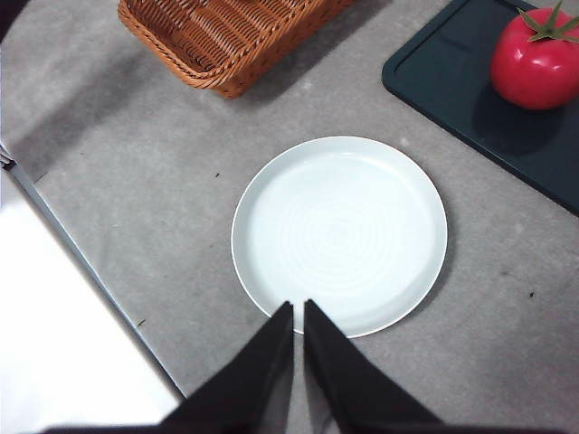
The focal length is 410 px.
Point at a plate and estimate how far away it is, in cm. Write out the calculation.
Pixel: (338, 228)
Opposite edges: (232, 236), (446, 236)
Size in pixels = 446 - 232 = 214 px
Real size: about 18.4 cm
Depth = focal length * real size / size in pixels = 410 * 18.4 / 214 = 35.3 cm
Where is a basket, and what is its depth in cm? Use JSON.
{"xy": [218, 44], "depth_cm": 47.8}
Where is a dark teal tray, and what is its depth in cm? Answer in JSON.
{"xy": [437, 72], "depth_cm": 40.9}
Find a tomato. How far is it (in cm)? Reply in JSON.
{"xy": [536, 71], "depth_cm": 32.5}
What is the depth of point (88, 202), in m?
0.44
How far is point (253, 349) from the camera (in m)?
0.09
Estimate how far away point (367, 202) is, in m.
0.37
